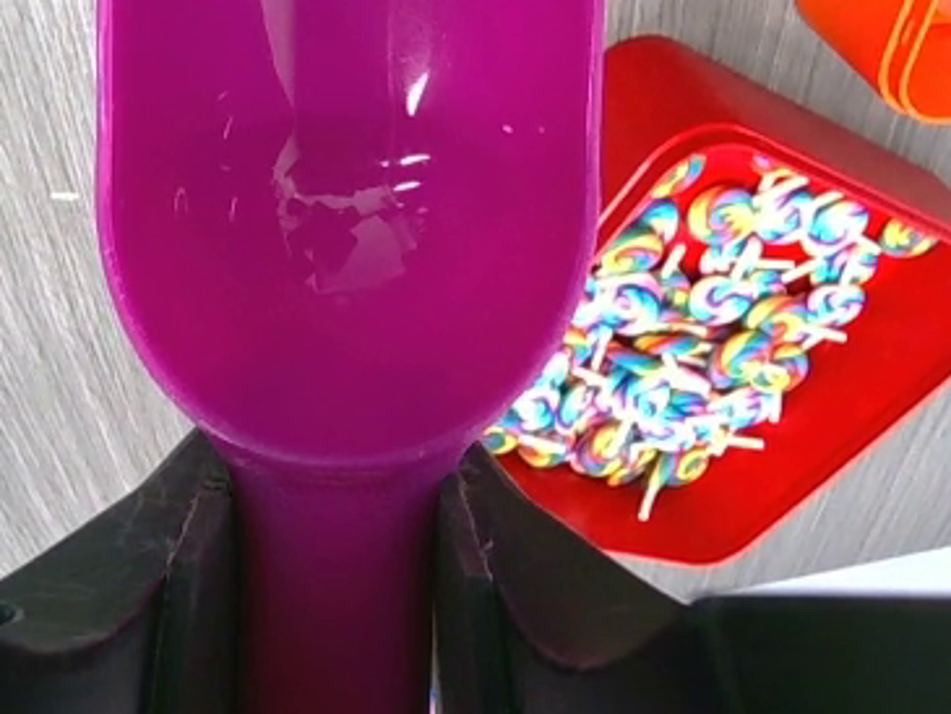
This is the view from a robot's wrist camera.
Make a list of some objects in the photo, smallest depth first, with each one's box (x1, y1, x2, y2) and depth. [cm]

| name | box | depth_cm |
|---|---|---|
| colorful swirl lollipop | [649, 154, 703, 198] | 36.0 |
| colorful swirl lollipop | [597, 224, 667, 276] | 37.1 |
| colorful swirl lollipop | [636, 201, 680, 242] | 37.2 |
| colorful swirl lollipop | [688, 185, 756, 245] | 37.5 |
| colorful swirl lollipop | [802, 198, 870, 258] | 39.0 |
| colorful swirl lollipop | [688, 276, 753, 326] | 40.0 |
| colorful swirl lollipop | [878, 219, 935, 258] | 40.2 |
| colorful swirl lollipop | [805, 284, 865, 328] | 41.4 |

